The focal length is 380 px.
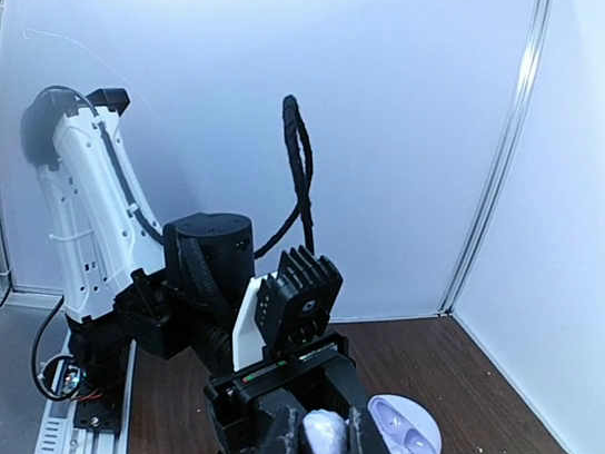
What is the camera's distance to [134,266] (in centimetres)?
30.3

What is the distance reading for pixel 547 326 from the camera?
0.611 meters

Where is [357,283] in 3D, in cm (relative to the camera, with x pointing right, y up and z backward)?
(11.9, -12.2, -80.7)

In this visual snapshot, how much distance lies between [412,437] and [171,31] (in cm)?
58.5

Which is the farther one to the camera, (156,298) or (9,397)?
(9,397)

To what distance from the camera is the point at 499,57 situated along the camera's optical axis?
2.155 feet

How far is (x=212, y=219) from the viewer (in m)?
0.287

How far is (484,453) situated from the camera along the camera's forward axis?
1.596ft

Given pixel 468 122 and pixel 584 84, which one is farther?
pixel 468 122

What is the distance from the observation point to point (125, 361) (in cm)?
54.4

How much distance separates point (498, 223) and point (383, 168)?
31.5 cm

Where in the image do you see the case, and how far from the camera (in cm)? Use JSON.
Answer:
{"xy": [409, 438], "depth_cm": 15.7}

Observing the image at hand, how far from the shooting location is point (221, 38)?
52.8 centimetres

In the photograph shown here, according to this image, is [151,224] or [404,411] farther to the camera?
[151,224]

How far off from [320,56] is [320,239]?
34.3 cm

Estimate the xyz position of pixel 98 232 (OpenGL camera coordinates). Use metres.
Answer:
(-0.185, -0.005, -0.309)

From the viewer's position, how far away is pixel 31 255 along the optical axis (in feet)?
1.936

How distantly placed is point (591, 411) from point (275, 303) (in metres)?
0.669
